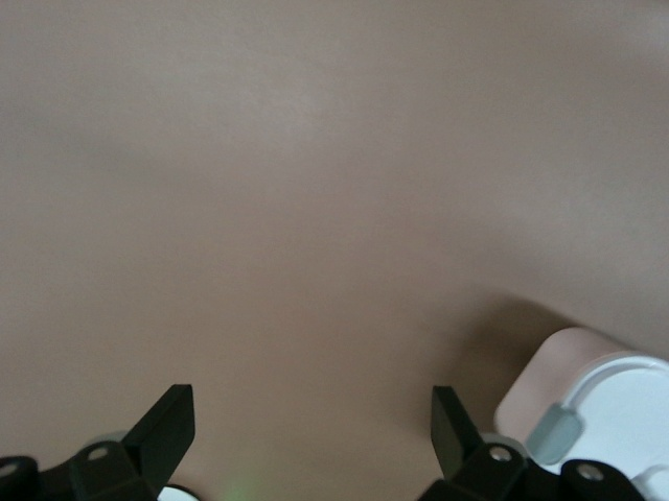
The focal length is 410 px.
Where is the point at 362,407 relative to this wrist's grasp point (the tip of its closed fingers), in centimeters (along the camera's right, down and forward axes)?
(4.6, 16.3, 43.0)

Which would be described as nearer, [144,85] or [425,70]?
[425,70]

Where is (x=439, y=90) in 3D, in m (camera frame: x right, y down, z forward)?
(0.125, -0.202, 0.495)

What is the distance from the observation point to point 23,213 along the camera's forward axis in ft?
1.917

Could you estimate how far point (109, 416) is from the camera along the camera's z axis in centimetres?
64.3

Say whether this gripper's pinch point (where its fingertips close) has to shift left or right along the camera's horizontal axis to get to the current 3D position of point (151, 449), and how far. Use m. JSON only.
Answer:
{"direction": "left", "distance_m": 0.045}

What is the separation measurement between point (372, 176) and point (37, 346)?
0.580 meters

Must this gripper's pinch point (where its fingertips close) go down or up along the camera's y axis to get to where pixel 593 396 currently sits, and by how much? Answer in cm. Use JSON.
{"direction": "down", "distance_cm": 7.8}

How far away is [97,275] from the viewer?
23.34 inches

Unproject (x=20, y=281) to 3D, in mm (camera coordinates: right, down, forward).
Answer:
(-481, 40, 608)

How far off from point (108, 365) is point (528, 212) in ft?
2.132

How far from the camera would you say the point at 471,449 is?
0.112 m

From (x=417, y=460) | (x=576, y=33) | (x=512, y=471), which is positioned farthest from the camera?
(x=417, y=460)

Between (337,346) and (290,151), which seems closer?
(290,151)

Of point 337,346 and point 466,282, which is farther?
point 337,346

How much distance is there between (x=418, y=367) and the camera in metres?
0.573

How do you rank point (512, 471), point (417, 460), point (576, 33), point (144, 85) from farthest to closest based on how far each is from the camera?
point (417, 460) > point (144, 85) > point (576, 33) > point (512, 471)

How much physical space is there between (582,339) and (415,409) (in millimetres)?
244

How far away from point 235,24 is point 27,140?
0.336m

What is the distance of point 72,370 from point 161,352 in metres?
0.156

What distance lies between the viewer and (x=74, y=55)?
53.0cm

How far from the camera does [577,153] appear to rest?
0.494 meters

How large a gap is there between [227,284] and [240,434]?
0.795 ft

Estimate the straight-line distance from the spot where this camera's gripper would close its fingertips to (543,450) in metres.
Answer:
0.361

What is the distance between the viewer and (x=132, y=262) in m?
0.583

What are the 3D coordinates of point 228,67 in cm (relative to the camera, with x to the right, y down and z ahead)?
(-14.0, -24.0, 51.4)

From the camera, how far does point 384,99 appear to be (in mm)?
503
